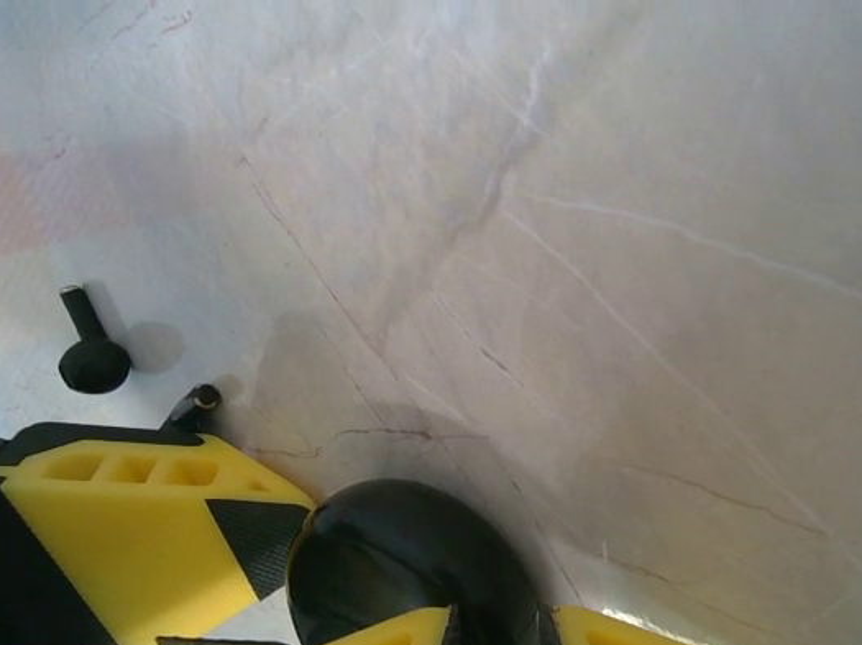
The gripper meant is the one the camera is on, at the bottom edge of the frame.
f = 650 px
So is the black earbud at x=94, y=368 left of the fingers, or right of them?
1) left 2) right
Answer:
1
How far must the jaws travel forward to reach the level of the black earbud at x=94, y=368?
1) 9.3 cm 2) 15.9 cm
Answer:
1
